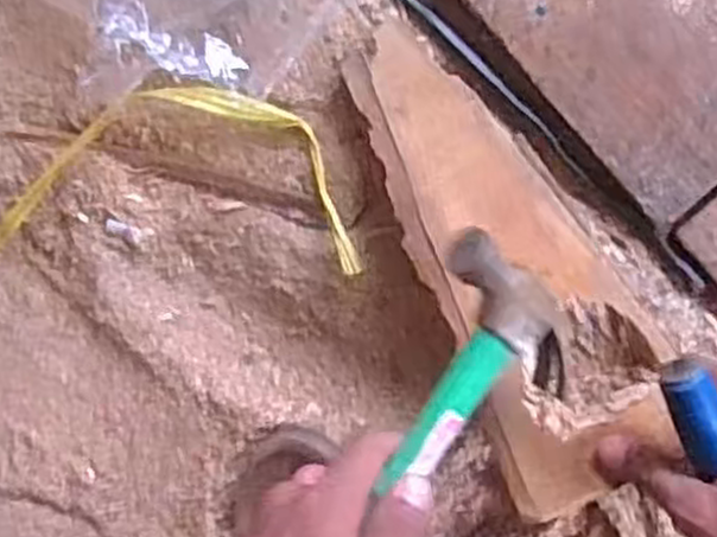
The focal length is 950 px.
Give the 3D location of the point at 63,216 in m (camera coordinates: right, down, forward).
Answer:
(-0.177, -0.034, 0.571)

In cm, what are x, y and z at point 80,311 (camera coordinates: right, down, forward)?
(-17.1, 2.4, 58.9)

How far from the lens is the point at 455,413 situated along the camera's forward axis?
0.437 m

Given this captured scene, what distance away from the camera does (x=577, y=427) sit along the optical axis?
19.41 inches

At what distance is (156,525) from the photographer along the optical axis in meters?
0.607

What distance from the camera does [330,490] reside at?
0.407 meters

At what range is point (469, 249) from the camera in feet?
1.376

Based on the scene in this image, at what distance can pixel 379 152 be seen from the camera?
51.4 cm

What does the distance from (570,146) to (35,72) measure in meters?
0.322

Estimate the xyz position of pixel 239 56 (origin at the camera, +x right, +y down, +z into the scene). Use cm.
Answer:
(-6.7, -12.1, 52.1)

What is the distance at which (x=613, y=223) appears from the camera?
52.9 cm

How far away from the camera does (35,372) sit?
1.986ft

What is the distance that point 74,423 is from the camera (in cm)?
60.9
